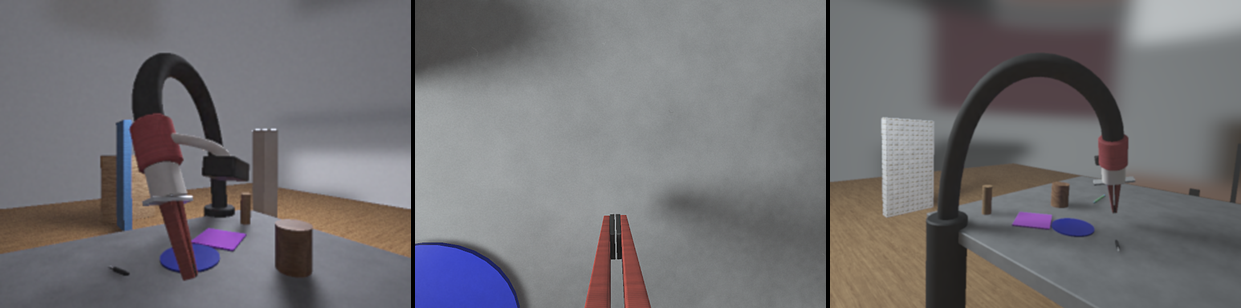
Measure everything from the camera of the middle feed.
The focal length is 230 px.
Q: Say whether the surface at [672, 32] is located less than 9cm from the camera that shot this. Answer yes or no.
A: no
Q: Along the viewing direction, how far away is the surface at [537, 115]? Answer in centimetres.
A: 13.8cm
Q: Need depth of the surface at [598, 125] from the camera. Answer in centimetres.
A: 14.6cm
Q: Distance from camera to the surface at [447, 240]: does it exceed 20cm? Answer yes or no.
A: no
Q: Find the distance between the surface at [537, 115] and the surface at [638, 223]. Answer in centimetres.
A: 9.6cm
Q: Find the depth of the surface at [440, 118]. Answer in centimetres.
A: 12.8cm
